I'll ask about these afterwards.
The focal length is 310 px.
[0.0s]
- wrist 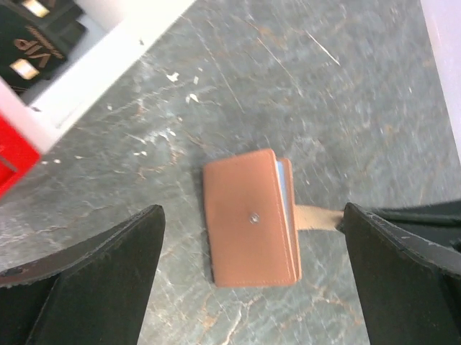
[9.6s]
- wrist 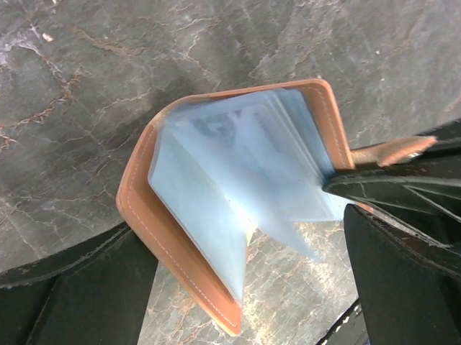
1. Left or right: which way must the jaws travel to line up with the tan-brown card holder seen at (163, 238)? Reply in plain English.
The tan-brown card holder seen at (163, 238) is positioned to the gripper's left.
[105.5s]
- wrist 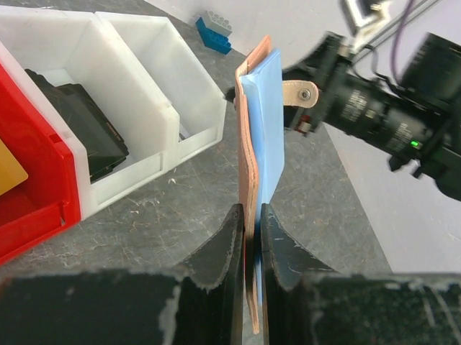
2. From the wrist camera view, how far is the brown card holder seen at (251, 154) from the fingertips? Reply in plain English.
The straight-line distance between the gripper tips and the brown card holder seen at (251, 154) is 1.7 inches.
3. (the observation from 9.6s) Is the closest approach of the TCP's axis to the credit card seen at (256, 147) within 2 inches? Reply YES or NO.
YES
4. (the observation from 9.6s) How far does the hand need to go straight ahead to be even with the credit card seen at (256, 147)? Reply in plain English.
Along the gripper's pointing direction, the credit card seen at (256, 147) lies ahead of the fingertips by 0.9 inches.
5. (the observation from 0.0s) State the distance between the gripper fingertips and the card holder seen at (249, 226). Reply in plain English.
The gap between the jaw tips and the card holder seen at (249, 226) is about 3.8 inches.
